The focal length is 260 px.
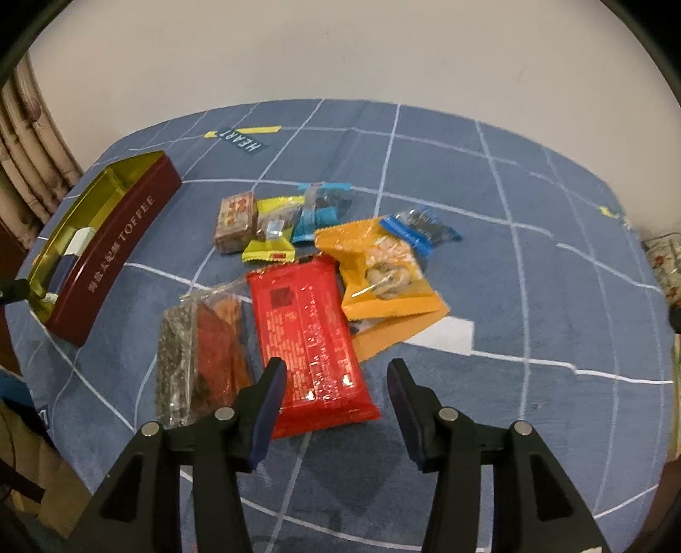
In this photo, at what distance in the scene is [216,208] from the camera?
229 millimetres

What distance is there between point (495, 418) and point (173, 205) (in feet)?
1.157

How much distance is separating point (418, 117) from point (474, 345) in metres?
0.334

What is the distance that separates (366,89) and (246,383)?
17.11 inches

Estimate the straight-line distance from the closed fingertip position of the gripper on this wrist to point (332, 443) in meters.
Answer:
0.046

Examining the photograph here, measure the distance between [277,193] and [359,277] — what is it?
0.133 m

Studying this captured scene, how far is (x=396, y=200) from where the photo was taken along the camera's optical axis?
215 millimetres

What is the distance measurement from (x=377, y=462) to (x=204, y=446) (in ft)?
0.323

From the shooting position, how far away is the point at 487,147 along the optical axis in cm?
26.7

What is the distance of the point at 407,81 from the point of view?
29.3 centimetres

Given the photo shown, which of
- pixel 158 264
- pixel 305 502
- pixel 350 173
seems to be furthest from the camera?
pixel 350 173

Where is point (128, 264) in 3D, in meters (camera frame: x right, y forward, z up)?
(-0.213, 0.206, 0.030)

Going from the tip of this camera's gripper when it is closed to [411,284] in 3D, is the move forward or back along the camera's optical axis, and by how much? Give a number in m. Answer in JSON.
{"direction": "forward", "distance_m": 0.022}

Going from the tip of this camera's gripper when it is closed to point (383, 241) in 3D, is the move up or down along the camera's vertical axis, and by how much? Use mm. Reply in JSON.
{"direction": "up", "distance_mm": 71}

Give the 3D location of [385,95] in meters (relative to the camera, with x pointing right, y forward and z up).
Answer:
(0.080, 0.325, 0.318)

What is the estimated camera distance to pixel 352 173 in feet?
0.782

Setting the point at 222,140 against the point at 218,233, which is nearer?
the point at 218,233

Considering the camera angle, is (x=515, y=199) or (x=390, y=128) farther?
(x=390, y=128)

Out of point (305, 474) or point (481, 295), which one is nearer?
point (305, 474)

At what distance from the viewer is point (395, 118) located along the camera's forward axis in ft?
0.996

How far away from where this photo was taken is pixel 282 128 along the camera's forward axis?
0.307m

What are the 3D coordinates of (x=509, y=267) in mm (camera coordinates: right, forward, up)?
(139, 176, 21)

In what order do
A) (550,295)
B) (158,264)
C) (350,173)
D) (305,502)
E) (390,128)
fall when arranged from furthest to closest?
(390,128)
(350,173)
(158,264)
(550,295)
(305,502)

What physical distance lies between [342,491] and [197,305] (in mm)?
124

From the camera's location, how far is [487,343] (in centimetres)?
14.9

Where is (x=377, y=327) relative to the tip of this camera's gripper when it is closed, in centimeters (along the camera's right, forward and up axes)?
(2.5, 3.1, 1.5)

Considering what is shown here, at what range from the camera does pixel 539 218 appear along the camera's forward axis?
0.661ft
